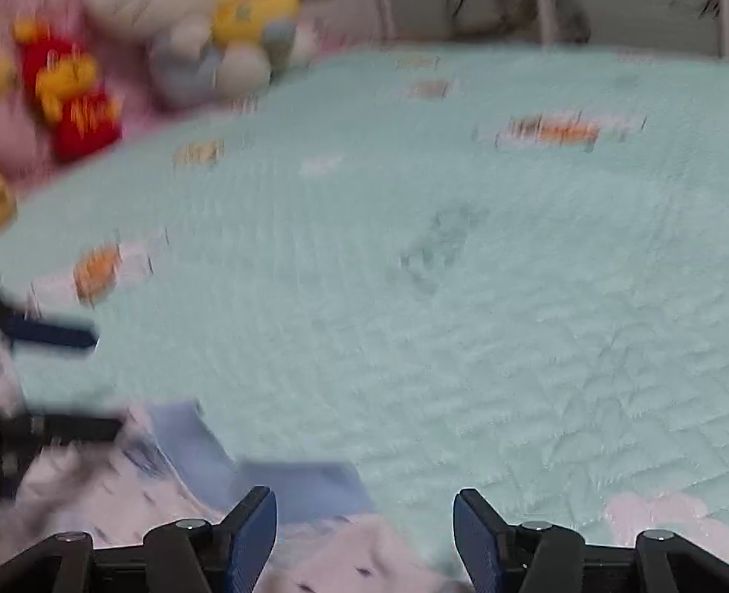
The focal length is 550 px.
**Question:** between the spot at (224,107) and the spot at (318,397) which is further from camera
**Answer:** spot at (224,107)

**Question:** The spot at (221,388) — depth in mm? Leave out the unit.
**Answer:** 283

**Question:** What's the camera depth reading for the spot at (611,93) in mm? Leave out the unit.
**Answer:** 679

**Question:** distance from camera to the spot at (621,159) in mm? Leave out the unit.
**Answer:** 458

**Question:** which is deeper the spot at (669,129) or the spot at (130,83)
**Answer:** spot at (130,83)

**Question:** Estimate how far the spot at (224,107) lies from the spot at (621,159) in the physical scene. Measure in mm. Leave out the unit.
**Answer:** 843

